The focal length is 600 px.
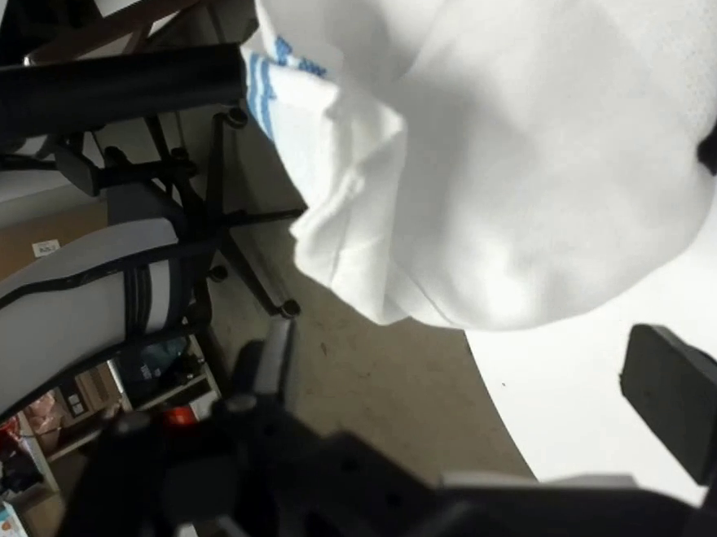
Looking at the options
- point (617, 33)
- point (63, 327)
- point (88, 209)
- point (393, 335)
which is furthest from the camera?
point (88, 209)

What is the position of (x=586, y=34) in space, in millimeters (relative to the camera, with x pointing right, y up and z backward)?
(62, 64, -166)

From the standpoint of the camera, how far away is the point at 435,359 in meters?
1.67

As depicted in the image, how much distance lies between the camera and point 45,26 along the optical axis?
1487 millimetres

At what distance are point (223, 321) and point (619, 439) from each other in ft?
6.74

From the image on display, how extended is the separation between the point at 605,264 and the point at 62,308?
1.49 meters

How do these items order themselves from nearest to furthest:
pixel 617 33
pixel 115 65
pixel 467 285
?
pixel 617 33
pixel 467 285
pixel 115 65

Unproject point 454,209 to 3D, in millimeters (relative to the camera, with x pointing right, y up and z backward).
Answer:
(32, 20, -201)

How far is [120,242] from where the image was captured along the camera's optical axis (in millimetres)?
1484

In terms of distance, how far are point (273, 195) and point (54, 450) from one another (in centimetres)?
118.4

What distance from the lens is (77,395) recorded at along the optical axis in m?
2.12

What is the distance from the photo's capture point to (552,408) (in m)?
0.59

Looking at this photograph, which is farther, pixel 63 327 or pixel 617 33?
pixel 63 327

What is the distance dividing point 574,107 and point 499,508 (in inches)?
4.89

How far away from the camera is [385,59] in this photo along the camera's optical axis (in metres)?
0.21

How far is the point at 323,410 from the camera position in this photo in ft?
7.29

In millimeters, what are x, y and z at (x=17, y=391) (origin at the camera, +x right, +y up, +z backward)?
(-846, -307, -1462)

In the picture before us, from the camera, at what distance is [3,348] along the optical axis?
4.439 feet

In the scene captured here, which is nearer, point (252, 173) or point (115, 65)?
point (115, 65)

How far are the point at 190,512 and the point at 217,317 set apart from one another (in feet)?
7.94

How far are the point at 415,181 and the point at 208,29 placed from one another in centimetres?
170.7

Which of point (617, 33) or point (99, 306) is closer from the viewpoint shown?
point (617, 33)

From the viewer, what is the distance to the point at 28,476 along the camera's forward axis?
6.748ft
